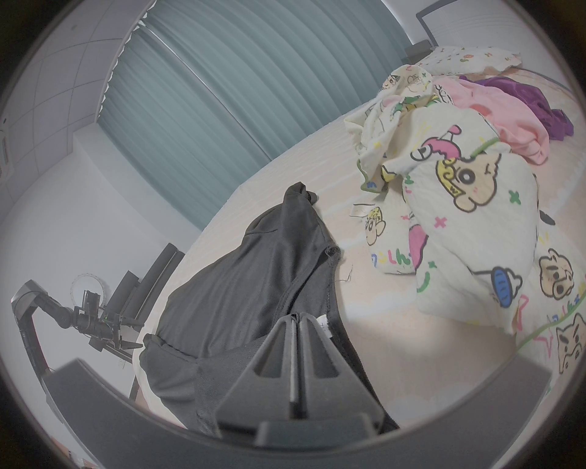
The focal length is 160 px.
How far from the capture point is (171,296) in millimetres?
420

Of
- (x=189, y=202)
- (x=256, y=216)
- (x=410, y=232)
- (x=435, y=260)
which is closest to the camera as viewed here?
(x=435, y=260)

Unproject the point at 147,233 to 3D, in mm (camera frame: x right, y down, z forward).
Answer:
(-1968, -23, 1680)

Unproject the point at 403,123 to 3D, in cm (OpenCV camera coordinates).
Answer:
(10.5, -10.5, 11.1)

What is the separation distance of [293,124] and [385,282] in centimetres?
153.2

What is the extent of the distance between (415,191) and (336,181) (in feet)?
0.70

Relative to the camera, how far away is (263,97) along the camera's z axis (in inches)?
43.47

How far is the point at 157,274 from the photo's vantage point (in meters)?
1.60

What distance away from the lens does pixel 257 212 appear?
17.84 inches

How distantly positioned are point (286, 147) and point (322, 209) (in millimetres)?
1398

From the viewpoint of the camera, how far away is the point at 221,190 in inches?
73.64

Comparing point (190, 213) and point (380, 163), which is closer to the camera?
point (380, 163)

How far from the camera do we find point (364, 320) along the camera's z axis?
0.11 metres

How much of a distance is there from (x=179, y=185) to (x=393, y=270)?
8.140 feet

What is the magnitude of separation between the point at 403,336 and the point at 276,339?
87mm

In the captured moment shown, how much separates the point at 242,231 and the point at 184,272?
399 mm

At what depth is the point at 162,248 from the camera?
1802 millimetres

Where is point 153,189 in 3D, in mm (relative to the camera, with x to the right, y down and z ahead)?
(-2107, -692, 1867)

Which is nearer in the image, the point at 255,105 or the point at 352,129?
the point at 352,129

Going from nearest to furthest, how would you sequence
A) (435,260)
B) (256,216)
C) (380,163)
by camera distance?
(435,260), (380,163), (256,216)

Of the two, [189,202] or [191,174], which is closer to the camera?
[191,174]

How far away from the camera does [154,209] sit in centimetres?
182.5

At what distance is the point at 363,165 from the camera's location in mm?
115
